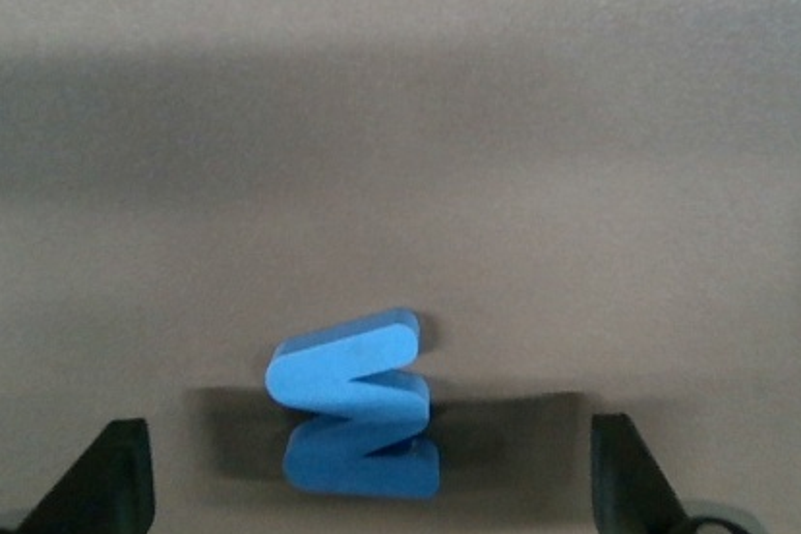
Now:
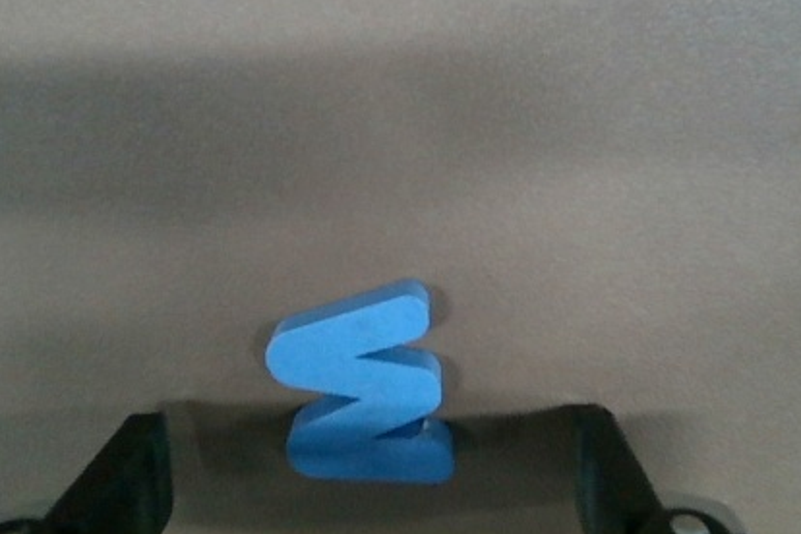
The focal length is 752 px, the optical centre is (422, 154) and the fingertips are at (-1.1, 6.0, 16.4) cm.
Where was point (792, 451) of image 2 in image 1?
[759, 475]
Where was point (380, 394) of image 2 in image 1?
[371, 416]
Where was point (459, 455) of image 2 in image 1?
[445, 472]
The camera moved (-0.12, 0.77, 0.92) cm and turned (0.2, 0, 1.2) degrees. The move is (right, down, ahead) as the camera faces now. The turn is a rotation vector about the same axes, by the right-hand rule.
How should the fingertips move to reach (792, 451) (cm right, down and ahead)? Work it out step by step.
In image 1: (759, 475)
Lens distortion: small
Corrected for the turn = (759, 475) rotated by (-0.2, 0, -1.2) degrees = (766, 471)
Parallax in x = 766 − 792 = -26 px
Pixels from centre = 766 − 422 = 344 px
Depth = (focal length × move right − pixels from centre × move ahead) / parallax = (752 × (-0.12) − 344 × 0.92) / (-26) = (-90.24 − 316.48) / (-26) = -406.72 / (-26) = 15.6 cm
Right of the camera ≈ 7.8 cm
Down from the camera ≈ 6.3 cm
From the fingertips = (right, down, depth) − fingertips = (7.8, 6.3, 15.6) − (-1.1, 6.0, 16.4) = (8.9, 0.3, -0.8) cm
Between the fingers? no
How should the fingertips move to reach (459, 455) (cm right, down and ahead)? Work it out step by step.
In image 1: (445, 472)
Lens distortion: small
Corrected for the turn = (445, 472) rotated by (-0.2, 0, -1.2) degrees = (452, 475)
Parallax in y = 475 − 455 = 20 px
Pixels from centre = 475 − 154 = 321 px
Depth = (focal length × move down − pixels from centre × move ahead) / parallax = (752 × 0.77 − 321 × 0.92) / 20 = (579.04 − 295.32) / 20 = 283.72 / 20 = 14.2 cm
Right of the camera = (x − centre x) × depth / focal length = (459 − 422) × 14.2 / 752 = 0.7 cm
Down from the camera = (y − centre y) × depth / focal length = (455 − 154) × 14.2 / 752 = 5.7 cm
From the fingertips = (right, down, depth) − fingertips = (0.7, 5.7, 14.2) − (-1.1, 6.0, 16.4) = (1.8, -0.3, -2.2) cm
Between the fingers? yes
